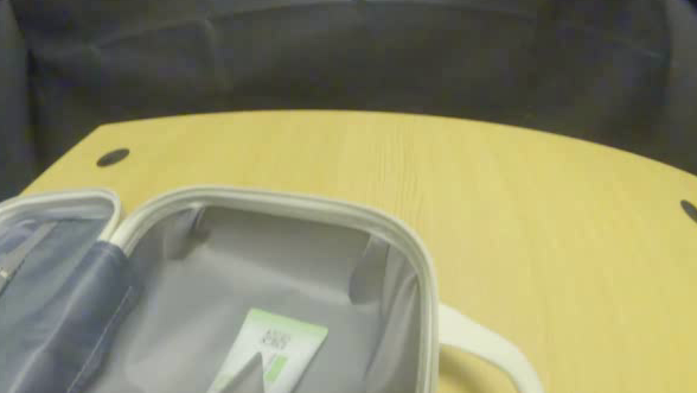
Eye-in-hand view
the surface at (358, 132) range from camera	49.1 cm
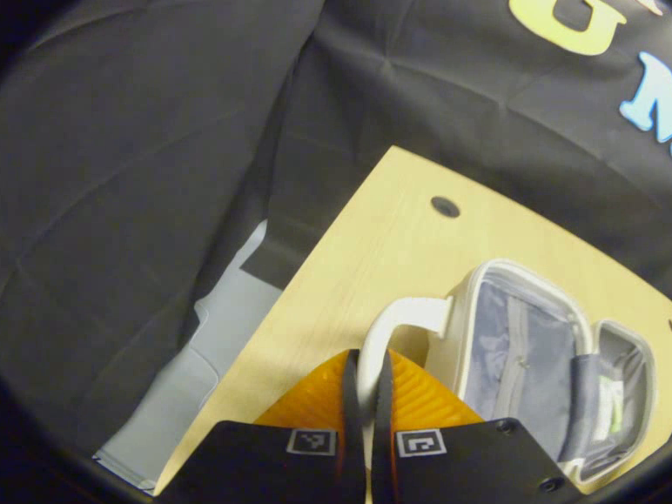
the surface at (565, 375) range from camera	19.3 cm
